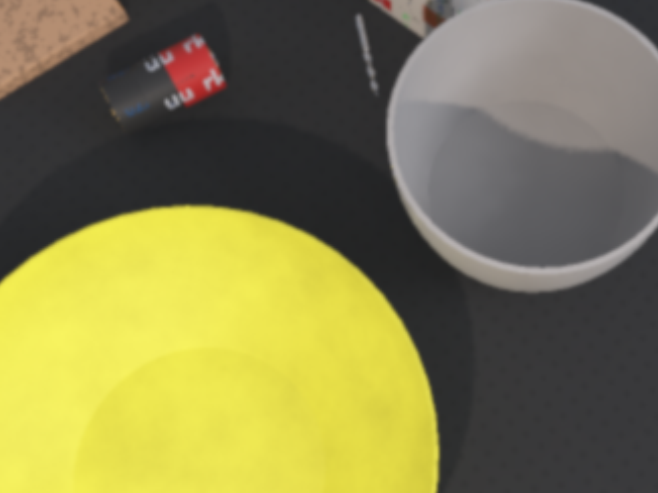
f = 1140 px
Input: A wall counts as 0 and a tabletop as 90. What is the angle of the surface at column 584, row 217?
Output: roughly 90 degrees
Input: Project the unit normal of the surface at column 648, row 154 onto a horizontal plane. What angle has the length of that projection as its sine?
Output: roughly 76 degrees
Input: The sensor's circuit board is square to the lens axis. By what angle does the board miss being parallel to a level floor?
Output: roughly 18 degrees
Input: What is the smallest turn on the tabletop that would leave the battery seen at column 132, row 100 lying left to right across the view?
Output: roughly 28 degrees
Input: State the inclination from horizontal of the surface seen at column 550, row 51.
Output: roughly 79 degrees
